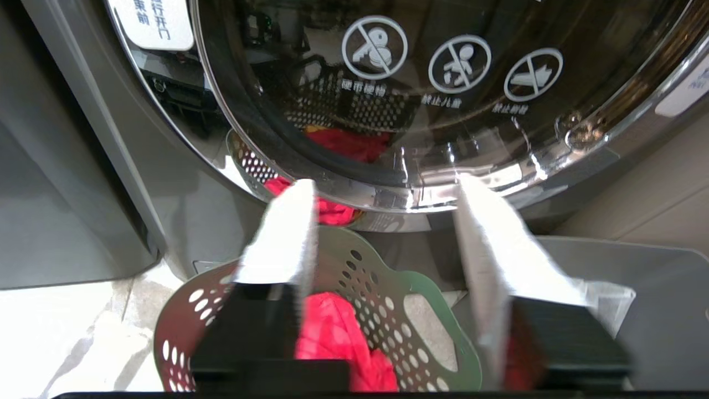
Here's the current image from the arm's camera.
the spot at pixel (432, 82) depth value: 32.2 cm
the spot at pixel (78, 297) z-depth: 62.9 cm
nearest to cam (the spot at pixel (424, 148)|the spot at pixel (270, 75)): the spot at pixel (270, 75)
